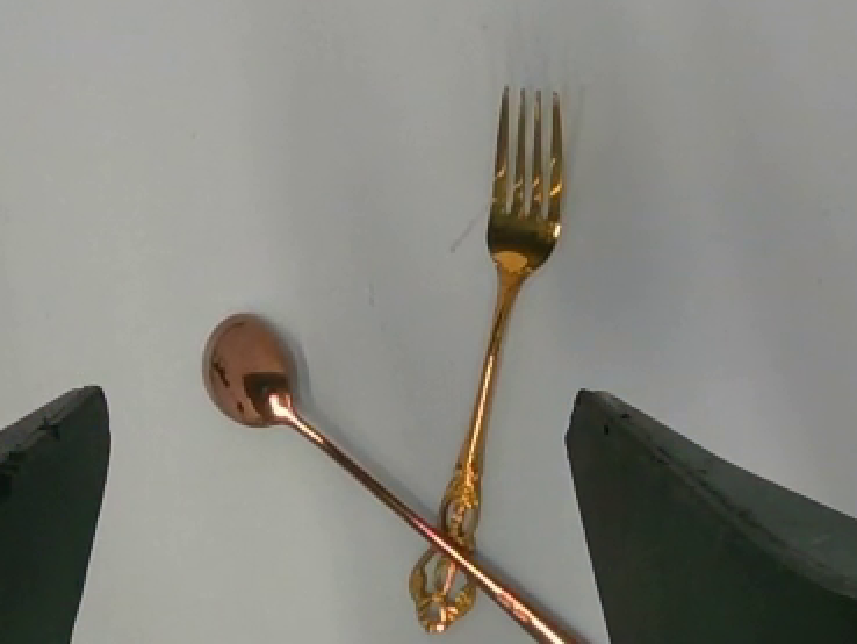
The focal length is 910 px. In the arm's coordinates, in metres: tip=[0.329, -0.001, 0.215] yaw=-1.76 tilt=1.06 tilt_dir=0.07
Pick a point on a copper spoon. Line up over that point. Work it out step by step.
Copper spoon: at (247, 373)
Going straight down, the gripper lands at: (578, 400)
Error right in the picture: about -0.134 m
Error up in the picture: about 0.013 m
Picture right, in the arm's axes = (cos(yaw), sin(yaw)) = (cos(-1.76), sin(-1.76)) = (-0.188, -0.982)
Picture up, in the arm's axes = (-sin(yaw), cos(yaw)) = (0.982, -0.188)
Move = error right * picture right + error up * picture up = -0.134 * (-0.188, -0.982) + 0.013 * (0.982, -0.188) = (0.038, 0.129) m
Goal = tip + move = (0.329, -0.001) + (0.038, 0.129) = (0.367, 0.128) m
Length of the move = sqrt(0.038^2 + 0.129^2) = 0.134 m
Lined up before moving (within 0.02 m)? 0.134 >= 0.02, so no
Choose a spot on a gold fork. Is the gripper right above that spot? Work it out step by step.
Gold fork: at (521, 203)
Going straight down, the gripper lands at: (578, 400)
Error right in the picture: about -0.016 m
Error up in the picture: about 0.072 m
Picture right, in the arm's axes = (cos(yaw), sin(yaw)) = (cos(-1.76), sin(-1.76)) = (-0.188, -0.982)
Picture up, in the arm's axes = (-sin(yaw), cos(yaw)) = (0.982, -0.188)
Move = error right * picture right + error up * picture up = -0.016 * (-0.188, -0.982) + 0.072 * (0.982, -0.188) = (0.074, 0.002) m
Goal = tip + move = (0.329, -0.001) + (0.074, 0.002) = (0.403, 0.001) m
Length of the move = sqrt(0.074^2 + 0.002^2) = 0.074 m
Lined up (within 0.02 m)? 0.074 >= 0.02, so no
